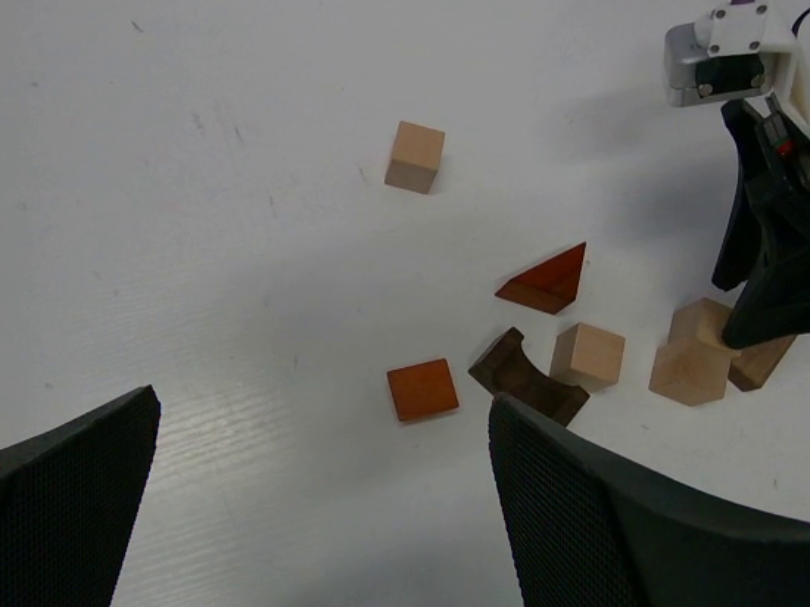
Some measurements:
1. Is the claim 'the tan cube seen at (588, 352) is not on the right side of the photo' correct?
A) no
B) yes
A)
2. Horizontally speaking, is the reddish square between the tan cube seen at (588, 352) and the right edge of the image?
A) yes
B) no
B)
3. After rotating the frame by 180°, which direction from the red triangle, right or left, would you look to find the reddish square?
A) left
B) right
B)
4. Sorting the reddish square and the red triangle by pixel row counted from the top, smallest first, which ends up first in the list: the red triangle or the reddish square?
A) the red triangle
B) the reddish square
A)
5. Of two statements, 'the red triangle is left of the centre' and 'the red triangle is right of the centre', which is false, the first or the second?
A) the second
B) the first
B)
